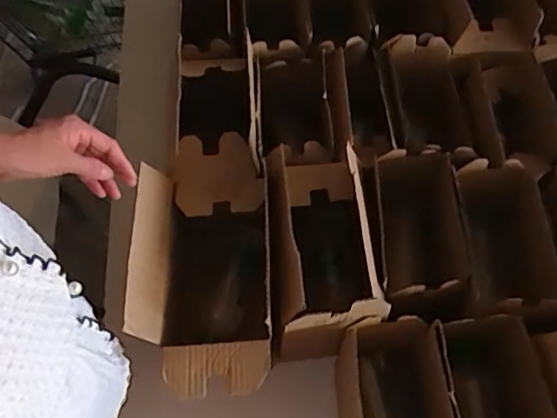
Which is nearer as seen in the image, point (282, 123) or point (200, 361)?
point (200, 361)

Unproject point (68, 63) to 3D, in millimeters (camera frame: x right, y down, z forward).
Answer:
(-616, -426, 1548)

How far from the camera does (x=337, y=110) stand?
32.14 inches

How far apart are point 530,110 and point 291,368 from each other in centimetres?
55.7

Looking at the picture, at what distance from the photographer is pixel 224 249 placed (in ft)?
2.596

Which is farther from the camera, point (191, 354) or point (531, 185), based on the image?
point (531, 185)

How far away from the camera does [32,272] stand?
35.9 centimetres

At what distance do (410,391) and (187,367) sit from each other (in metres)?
0.276

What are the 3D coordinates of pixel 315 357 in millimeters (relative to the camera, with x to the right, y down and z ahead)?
(55, 216, 765)

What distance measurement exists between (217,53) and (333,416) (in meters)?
0.578

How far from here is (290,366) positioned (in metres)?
0.752

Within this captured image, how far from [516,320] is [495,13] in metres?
0.530

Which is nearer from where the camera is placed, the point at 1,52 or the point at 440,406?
the point at 440,406

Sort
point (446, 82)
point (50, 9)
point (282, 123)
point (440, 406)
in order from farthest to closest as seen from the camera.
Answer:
point (50, 9) > point (282, 123) > point (446, 82) > point (440, 406)

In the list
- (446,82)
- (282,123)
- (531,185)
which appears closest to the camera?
(531,185)

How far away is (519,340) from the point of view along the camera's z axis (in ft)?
1.980

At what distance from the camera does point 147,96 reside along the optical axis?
1.442m

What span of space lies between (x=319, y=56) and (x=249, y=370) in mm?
494

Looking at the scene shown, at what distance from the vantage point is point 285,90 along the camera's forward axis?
35.40 inches

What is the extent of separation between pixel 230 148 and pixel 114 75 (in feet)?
3.231

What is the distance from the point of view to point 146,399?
685 millimetres

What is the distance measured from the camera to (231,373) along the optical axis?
601 mm

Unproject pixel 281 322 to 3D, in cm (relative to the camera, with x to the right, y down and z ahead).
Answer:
(0.3, 13.3, 61.4)
